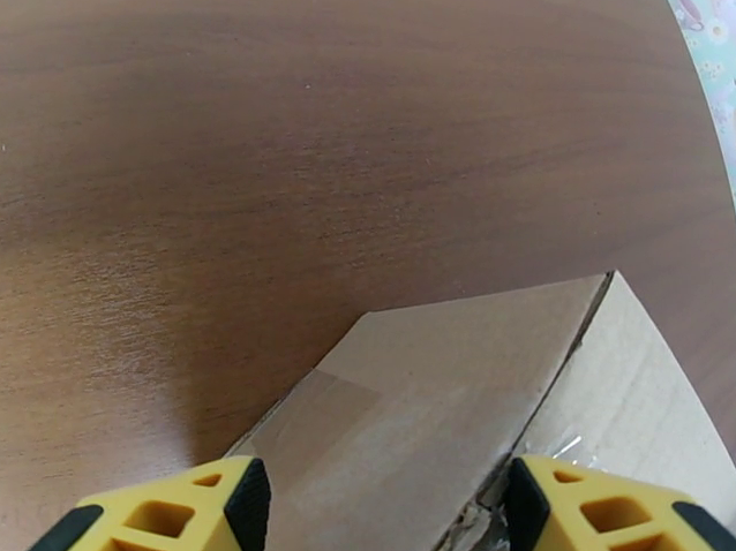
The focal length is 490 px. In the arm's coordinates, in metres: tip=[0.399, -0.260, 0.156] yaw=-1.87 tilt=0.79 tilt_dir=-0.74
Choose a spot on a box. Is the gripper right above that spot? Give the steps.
Box: at (449, 389)
Going straight down, the gripper lands at: (272, 392)
Error right in the image ≈ 0.024 m
Error up in the image ≈ 0.014 m
Image right, in the arm's axes = (cos(yaw), sin(yaw)) = (cos(-1.87), sin(-1.87)) = (-0.295, -0.956)
Image up, in the arm's axes = (-sin(yaw), cos(yaw)) = (0.956, -0.295)
Move = error right × image right + error up × image up = 0.024 × (-0.295, -0.956) + 0.014 × (0.956, -0.295) = (0.006, -0.027) m
Goal = tip + move = (0.399, -0.260) + (0.006, -0.027) = (0.405, -0.287) m
Length of the move = √(0.006² + (-0.027)²) = 0.028 m
Lined up (within 0.02 m)? 0.028 ≥ 0.02, so no
